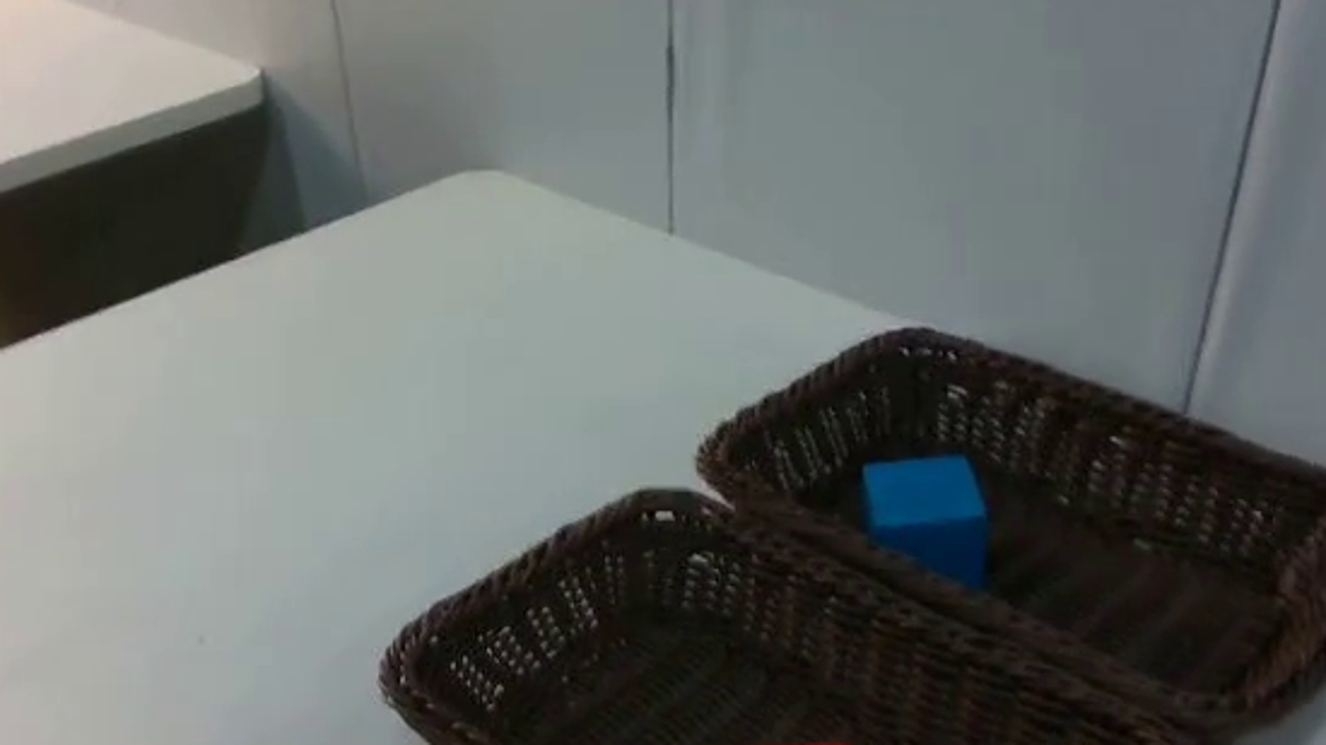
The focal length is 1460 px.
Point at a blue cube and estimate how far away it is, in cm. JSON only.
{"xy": [926, 514], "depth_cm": 67.4}
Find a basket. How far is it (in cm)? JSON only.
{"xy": [664, 640], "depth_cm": 69.4}
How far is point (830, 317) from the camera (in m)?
0.98
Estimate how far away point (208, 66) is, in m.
1.42
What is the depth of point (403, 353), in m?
0.96
